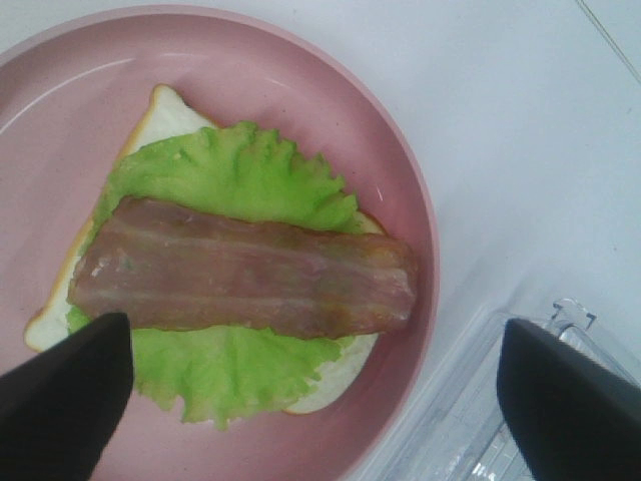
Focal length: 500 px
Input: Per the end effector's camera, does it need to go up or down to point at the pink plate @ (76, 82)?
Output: up
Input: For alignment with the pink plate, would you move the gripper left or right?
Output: left
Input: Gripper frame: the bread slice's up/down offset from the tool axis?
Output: 4.2 centimeters up
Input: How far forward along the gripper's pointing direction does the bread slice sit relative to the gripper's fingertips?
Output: 9.1 centimeters
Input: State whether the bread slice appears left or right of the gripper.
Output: left
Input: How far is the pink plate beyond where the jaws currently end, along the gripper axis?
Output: 9.5 centimeters
